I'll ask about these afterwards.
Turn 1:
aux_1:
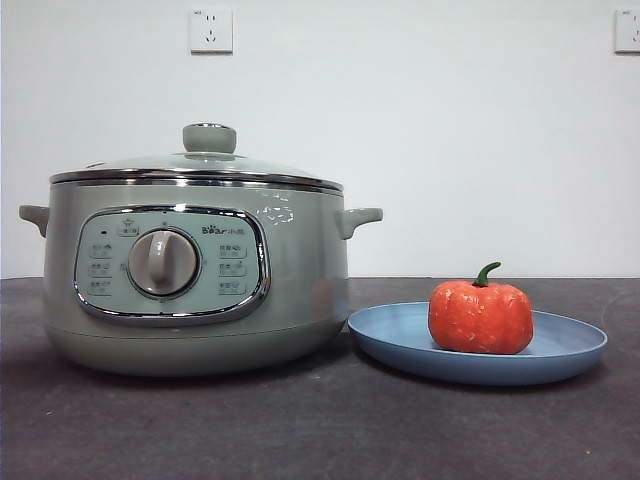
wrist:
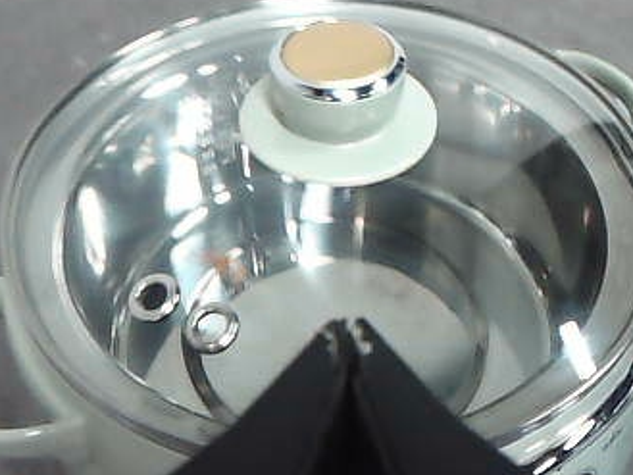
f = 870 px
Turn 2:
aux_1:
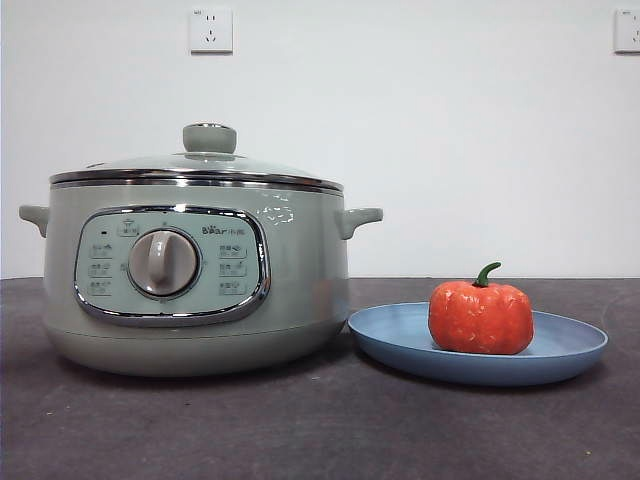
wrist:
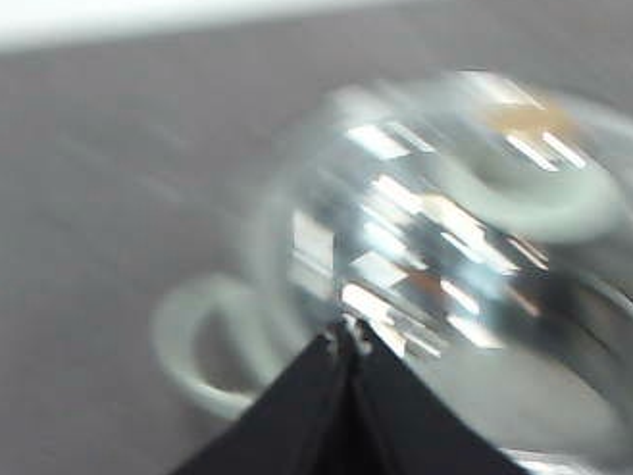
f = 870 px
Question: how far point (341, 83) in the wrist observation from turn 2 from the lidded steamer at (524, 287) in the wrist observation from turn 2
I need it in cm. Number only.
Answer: 30.5

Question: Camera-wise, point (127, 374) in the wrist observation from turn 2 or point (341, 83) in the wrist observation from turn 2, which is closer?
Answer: point (127, 374) in the wrist observation from turn 2

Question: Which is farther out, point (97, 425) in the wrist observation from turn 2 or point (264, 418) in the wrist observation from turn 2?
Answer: point (97, 425) in the wrist observation from turn 2

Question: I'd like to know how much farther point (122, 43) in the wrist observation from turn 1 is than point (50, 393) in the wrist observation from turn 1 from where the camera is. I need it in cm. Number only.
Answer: 33.3

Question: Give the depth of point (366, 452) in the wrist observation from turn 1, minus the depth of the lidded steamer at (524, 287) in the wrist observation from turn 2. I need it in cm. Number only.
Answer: -35.6

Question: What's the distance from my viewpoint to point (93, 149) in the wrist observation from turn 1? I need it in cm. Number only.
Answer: 35.4

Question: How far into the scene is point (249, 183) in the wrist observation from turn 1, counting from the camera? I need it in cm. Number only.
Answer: 38.6

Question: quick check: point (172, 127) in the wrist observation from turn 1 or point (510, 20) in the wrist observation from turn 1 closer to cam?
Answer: point (172, 127) in the wrist observation from turn 1

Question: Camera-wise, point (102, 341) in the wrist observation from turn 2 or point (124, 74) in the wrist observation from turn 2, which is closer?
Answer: point (102, 341) in the wrist observation from turn 2

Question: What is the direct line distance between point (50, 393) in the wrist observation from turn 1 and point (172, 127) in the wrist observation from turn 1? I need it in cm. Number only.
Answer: 13.4

